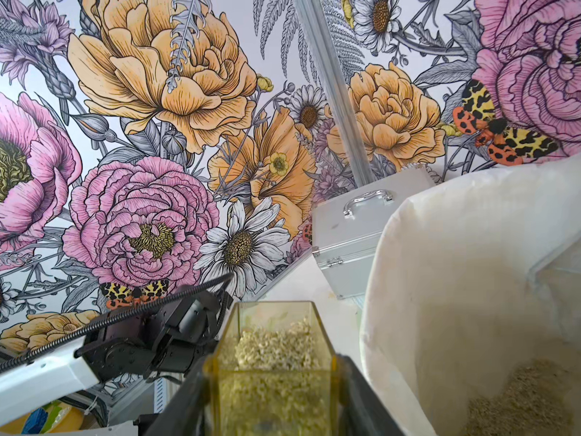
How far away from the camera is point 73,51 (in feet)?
1.33

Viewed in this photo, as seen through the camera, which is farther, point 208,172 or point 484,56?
point 208,172

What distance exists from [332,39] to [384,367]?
62.8 centimetres

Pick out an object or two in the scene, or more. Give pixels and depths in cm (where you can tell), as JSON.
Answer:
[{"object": "clear yellow tray", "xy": [273, 362]}, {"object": "white bag", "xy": [459, 301], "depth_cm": 30.2}]

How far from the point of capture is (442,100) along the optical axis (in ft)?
1.53

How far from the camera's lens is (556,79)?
13.27 inches

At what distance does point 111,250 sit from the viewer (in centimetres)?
52.3

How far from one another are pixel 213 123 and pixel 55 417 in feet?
2.70

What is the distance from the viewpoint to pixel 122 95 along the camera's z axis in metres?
0.46

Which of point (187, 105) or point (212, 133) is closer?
point (187, 105)

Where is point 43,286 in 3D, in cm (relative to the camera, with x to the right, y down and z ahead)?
(-53.3, 13.8, 48.3)

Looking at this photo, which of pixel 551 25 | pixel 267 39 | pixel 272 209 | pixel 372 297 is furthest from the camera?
pixel 272 209

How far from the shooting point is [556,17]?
310 mm

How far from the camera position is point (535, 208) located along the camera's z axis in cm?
23.8

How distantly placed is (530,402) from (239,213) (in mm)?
572

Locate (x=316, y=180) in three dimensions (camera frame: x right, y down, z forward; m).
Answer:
(0.071, -0.098, 0.717)

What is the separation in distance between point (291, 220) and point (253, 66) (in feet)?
1.23

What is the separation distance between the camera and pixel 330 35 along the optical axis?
1.900ft
